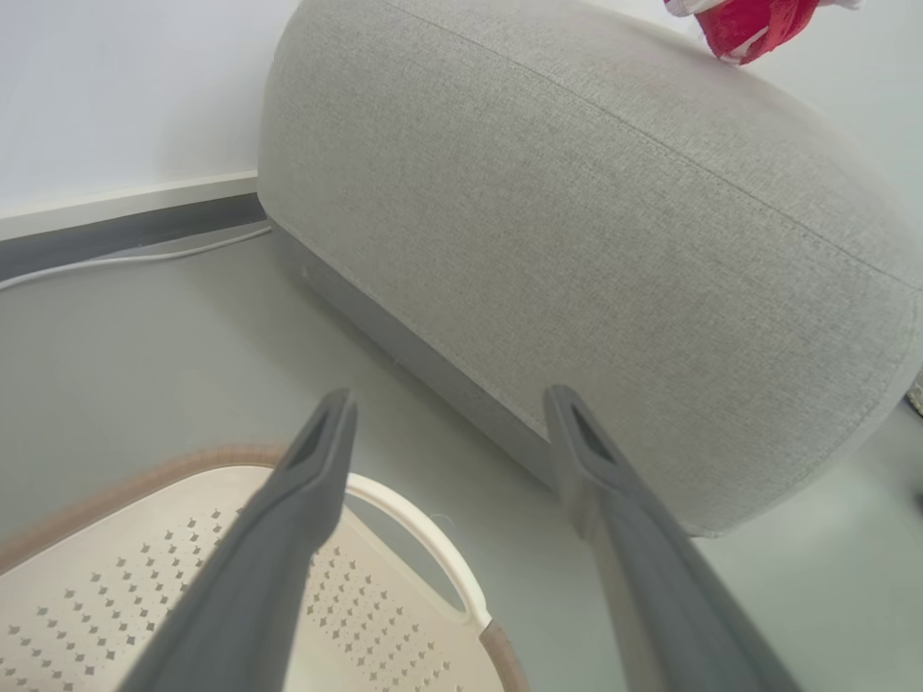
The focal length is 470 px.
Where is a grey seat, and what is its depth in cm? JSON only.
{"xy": [612, 241], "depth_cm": 29.8}
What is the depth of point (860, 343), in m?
0.261
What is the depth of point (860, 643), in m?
0.496
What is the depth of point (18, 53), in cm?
37.0
